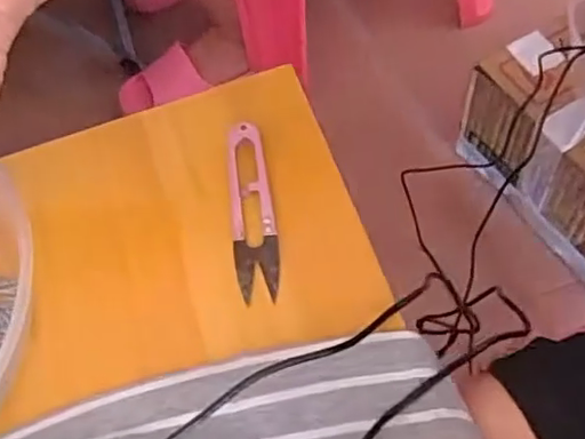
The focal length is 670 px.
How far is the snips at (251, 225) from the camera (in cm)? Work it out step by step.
Edge pixels: (235, 125), (252, 303)
Real span ≈ 9.4 cm
Span in pixels = √((252 − 235)² + (303 − 125)²) = 179 px
Depth = focal length × real span ÷ span in pixels = 670 × 9.4 ÷ 179 = 35.2 cm
